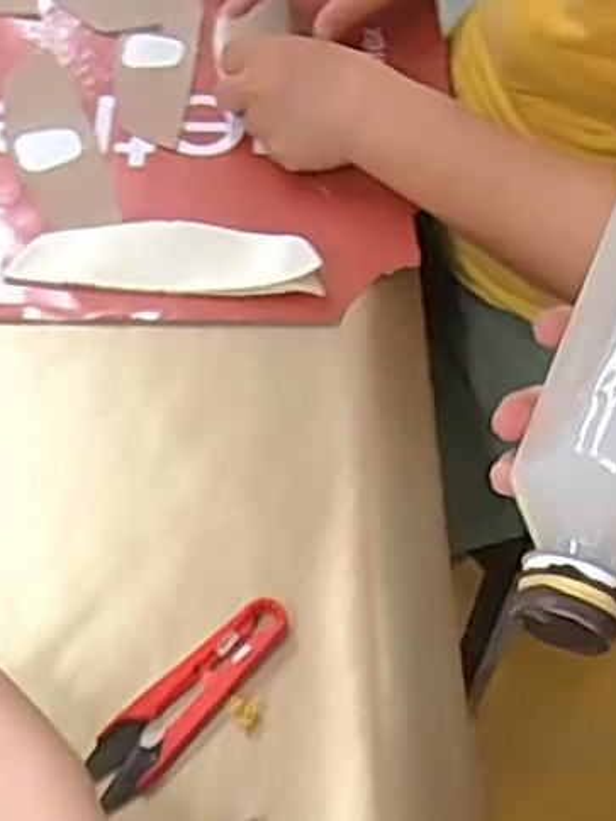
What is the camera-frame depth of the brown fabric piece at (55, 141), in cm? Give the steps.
Opposite edges: (31, 53), (99, 226)
Real size parallel to the image plane: about 11.4 cm
Size in pixels = sqrt((99 - 31)^2 + (226 - 53)^2) = 186 px
Focal length: about 1090 px
Depth = focal length * real size / size in pixels = 1090 * 11.4 / 186 = 66.8 cm
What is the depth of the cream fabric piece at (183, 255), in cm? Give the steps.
Opposite edges: (18, 253), (321, 263)
Real size parallel to the image plane: about 16.7 cm
Size in pixels = sqrt((321 - 18)^2 + (263 - 253)^2) = 303 px
Depth = focal length * real size / size in pixels = 1090 * 16.7 / 303 = 60.1 cm
